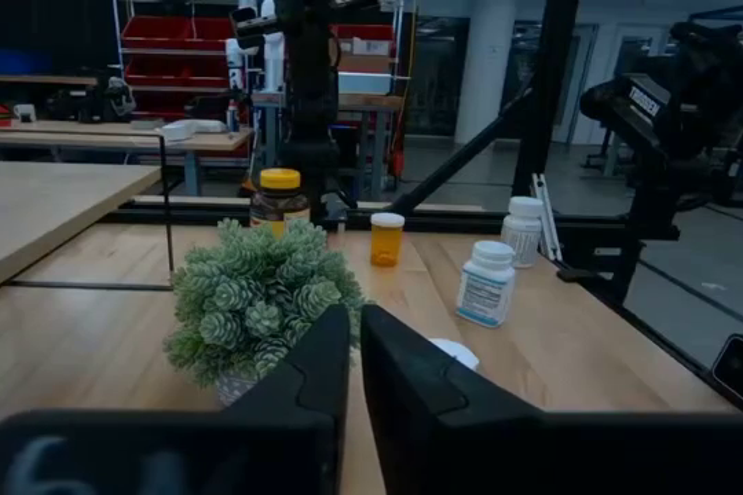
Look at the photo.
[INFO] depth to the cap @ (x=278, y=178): 0.514 meters.
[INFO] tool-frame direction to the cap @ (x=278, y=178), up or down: Down.
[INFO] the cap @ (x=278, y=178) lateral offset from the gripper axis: Left by 0.059 meters.
